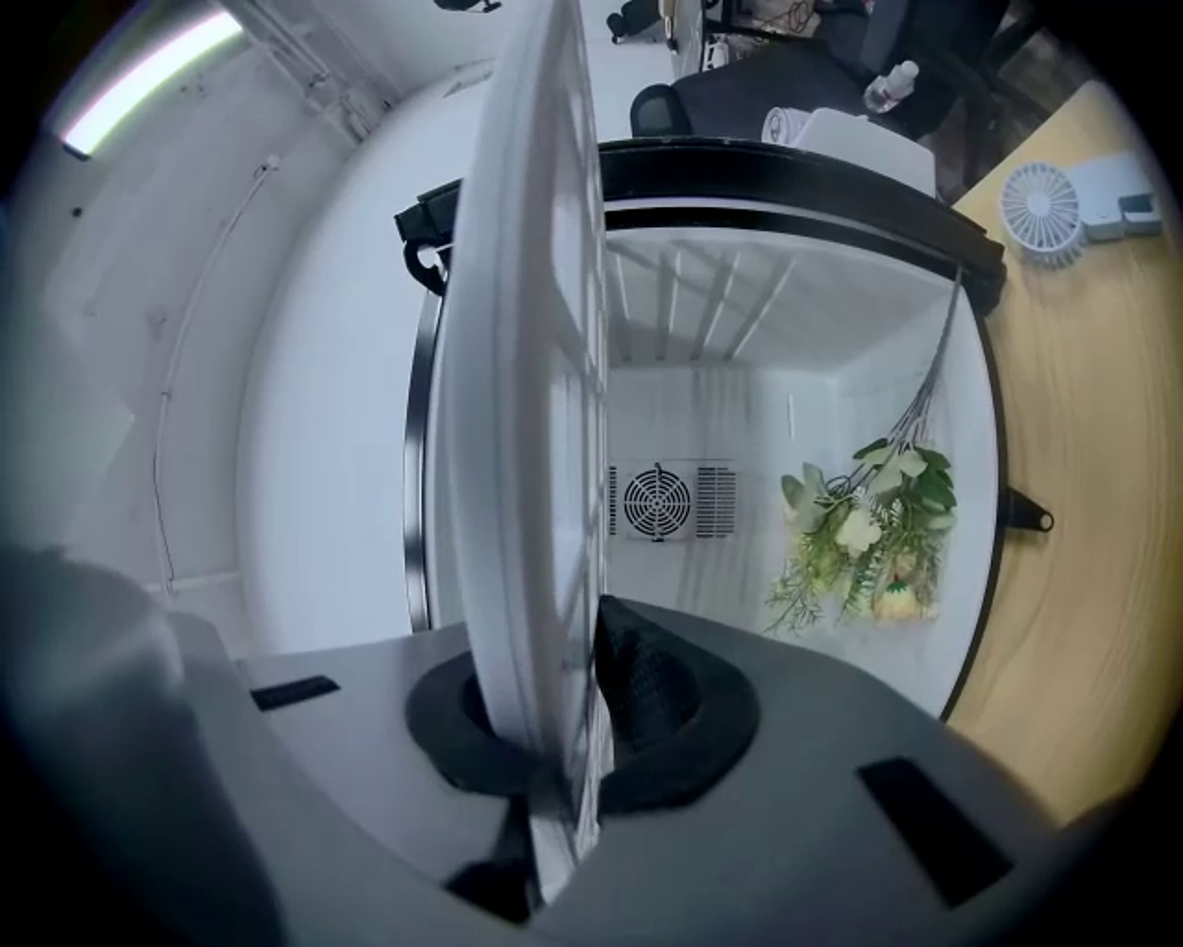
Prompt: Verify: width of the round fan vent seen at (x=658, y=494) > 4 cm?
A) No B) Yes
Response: B)

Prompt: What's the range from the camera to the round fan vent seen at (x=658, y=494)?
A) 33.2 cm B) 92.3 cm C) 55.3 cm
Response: A)

